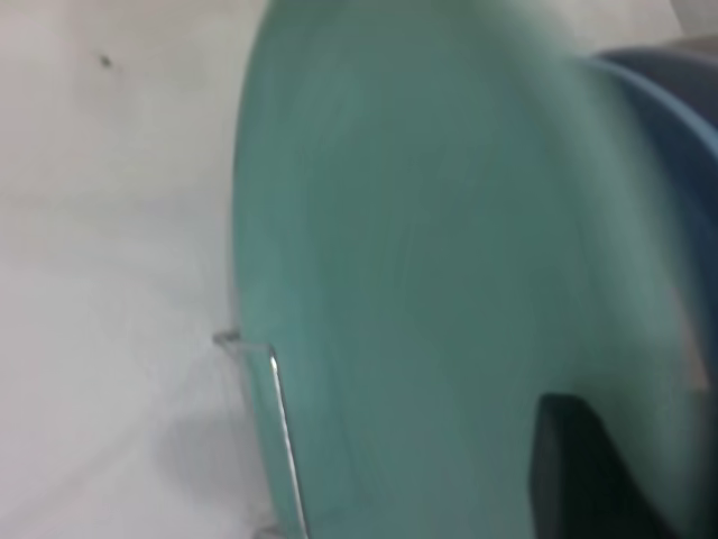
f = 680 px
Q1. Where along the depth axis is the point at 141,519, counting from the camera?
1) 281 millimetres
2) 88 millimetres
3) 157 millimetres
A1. 1

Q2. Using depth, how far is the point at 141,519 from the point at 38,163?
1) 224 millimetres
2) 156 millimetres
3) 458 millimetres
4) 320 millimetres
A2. 2

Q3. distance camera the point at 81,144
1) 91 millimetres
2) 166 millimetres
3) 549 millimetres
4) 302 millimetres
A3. 4

